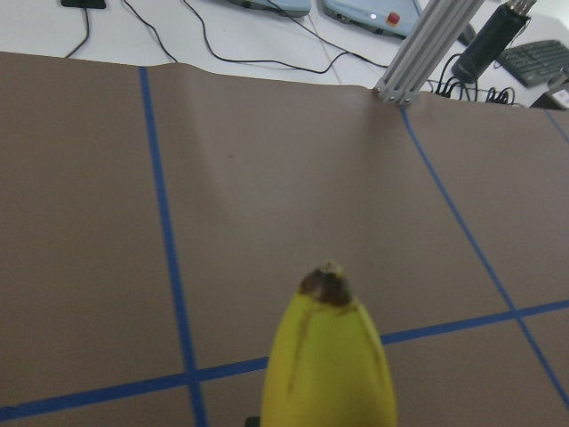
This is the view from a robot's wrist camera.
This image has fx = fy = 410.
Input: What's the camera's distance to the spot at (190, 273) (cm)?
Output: 40.6
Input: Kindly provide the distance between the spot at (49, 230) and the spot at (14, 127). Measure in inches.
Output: 5.3
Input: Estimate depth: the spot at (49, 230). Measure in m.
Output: 0.385
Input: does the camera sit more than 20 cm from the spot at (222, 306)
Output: yes
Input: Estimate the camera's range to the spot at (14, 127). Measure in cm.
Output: 43.3
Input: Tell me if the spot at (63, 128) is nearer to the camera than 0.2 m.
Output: no
